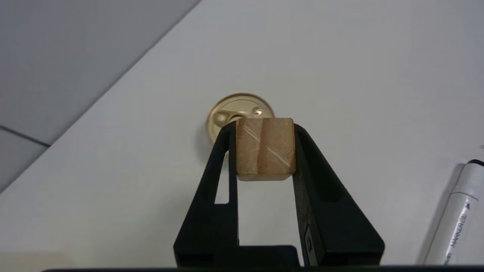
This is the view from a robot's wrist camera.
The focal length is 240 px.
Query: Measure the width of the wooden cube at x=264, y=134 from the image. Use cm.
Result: That'd be about 2.4 cm.
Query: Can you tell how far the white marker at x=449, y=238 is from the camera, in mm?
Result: The white marker at x=449, y=238 sits about 193 mm away.
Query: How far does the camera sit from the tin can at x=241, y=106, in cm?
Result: It's about 24.3 cm away.
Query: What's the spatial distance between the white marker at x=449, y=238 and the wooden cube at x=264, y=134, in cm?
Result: Just about 19.8 cm.
